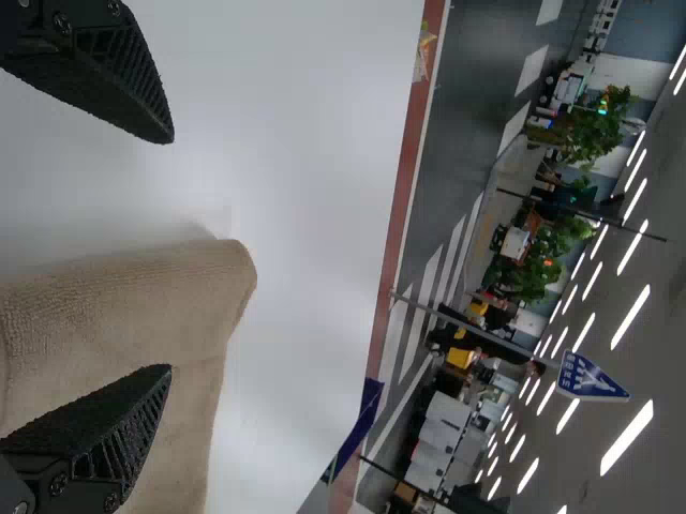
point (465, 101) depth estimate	12.7 ft
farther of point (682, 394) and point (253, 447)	point (682, 394)
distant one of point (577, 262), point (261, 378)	point (577, 262)
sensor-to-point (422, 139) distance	10.7 ft
